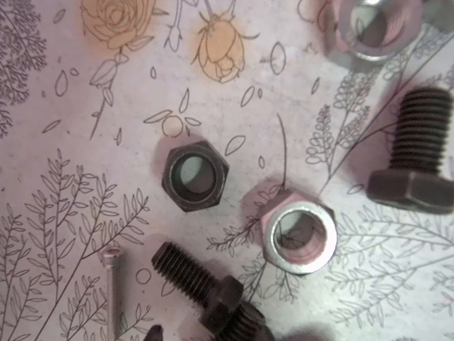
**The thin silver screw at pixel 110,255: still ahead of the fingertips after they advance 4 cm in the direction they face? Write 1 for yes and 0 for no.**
0

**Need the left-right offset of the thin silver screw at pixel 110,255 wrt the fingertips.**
About 3.7 cm to the left.

